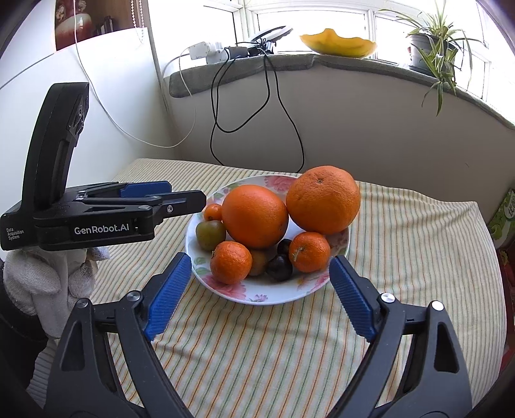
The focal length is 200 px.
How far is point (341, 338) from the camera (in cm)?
13.2
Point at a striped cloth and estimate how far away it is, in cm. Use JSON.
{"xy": [233, 360], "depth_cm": 12.9}
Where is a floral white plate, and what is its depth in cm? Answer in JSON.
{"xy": [261, 289], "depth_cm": 16.2}
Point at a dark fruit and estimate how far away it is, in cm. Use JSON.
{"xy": [279, 269], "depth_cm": 16.8}
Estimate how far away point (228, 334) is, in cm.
14.8
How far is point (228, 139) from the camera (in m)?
0.530
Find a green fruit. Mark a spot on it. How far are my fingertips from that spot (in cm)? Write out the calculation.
Where the fingertips would meet: pixel (260, 257), depth ≈ 12.9 cm
Green fruit: pixel (210, 232), depth ≈ 19.2 cm
Ahead = object depth - fingertip depth = 19.2 - 12.9 = 6.3 cm
Right of the fingertips ≈ -4.9 cm
Down from the fingertips ≈ -0.7 cm
Straight-line distance = √(ahead² + right² + down²) = √(6.3² + (-4.9)² + (-0.7)²) = 8.0 cm
